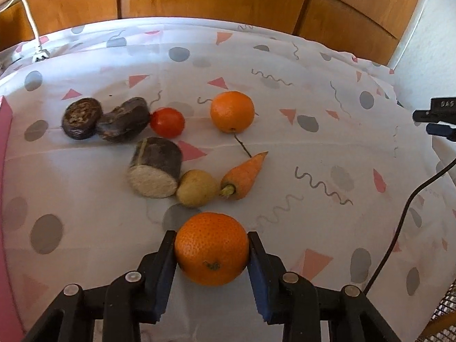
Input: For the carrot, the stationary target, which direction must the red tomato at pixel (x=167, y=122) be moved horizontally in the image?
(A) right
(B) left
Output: (A) right
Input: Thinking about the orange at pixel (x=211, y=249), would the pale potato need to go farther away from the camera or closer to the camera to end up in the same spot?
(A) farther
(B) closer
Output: (B) closer
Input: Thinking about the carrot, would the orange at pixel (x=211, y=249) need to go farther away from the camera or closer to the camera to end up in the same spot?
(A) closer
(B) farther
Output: (B) farther
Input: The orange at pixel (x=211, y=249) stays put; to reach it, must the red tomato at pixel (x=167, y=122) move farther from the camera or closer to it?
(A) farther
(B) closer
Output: (B) closer
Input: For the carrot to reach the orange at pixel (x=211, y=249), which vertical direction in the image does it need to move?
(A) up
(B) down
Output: (B) down
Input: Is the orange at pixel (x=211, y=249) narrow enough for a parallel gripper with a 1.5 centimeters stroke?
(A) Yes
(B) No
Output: (B) No
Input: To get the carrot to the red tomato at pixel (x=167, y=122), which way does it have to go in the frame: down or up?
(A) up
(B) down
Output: (A) up
